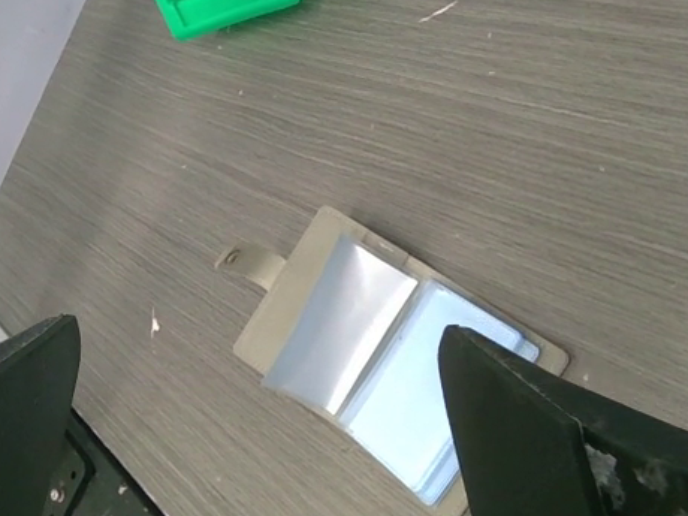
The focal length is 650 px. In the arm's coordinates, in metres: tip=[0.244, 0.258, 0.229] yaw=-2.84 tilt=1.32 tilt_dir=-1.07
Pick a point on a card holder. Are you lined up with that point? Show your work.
Card holder: pixel (391, 359)
Where the gripper would land if lowered vertically: (540, 428)
Error right in the image: about -0.068 m
Error up in the image: about 0.040 m
Image right, in the arm's axes = (cos(yaw), sin(yaw)) = (cos(-2.84), sin(-2.84)) = (-0.955, -0.297)
Image up, in the arm's axes = (-sin(yaw), cos(yaw)) = (0.297, -0.955)
Move = error right * image right + error up * image up = -0.068 * (-0.955, -0.297) + 0.040 * (0.297, -0.955) = (0.077, -0.018) m
Target = tip + move = (0.244, 0.258) + (0.077, -0.018) = (0.321, 0.240) m
Distance to move = sqrt(0.077^2 + (-0.018)^2) = 0.079 m
Lined up (within 0.02 m)? 0.079 >= 0.02, so no
